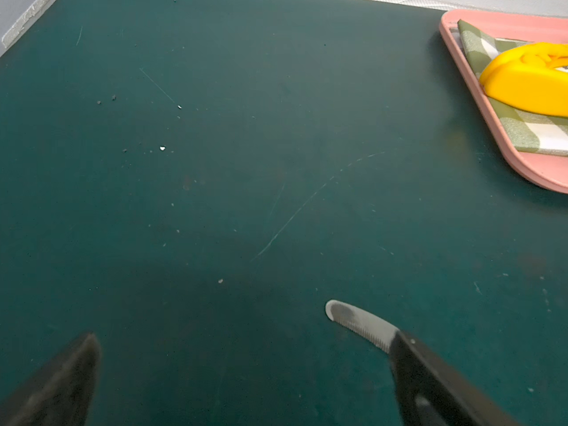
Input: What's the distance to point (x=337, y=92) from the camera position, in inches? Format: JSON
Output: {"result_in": 10.1}
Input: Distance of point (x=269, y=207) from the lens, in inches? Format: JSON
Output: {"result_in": 7.4}
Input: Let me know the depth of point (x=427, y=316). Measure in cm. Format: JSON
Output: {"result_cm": 17.2}
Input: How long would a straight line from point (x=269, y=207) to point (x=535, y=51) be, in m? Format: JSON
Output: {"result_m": 0.239}
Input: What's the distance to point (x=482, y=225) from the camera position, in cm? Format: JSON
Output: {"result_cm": 20.7}
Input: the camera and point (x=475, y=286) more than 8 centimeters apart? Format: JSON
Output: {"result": true}
